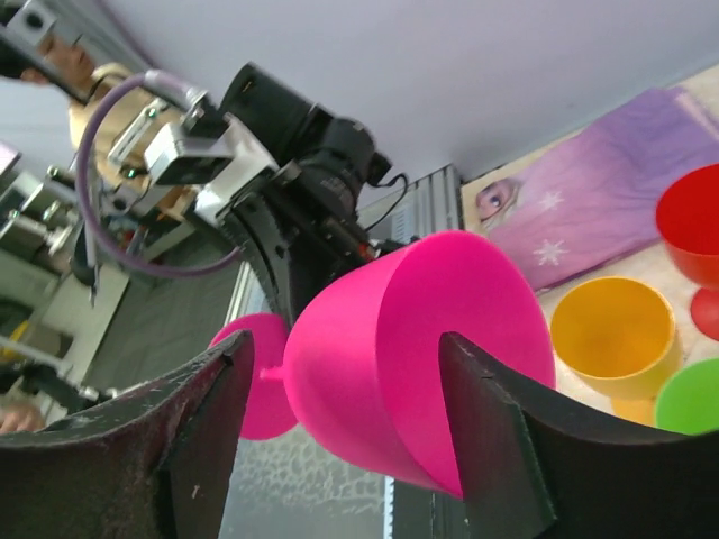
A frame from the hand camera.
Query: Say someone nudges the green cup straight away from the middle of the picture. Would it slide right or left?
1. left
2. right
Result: 2
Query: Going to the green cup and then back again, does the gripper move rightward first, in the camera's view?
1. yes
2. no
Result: 1
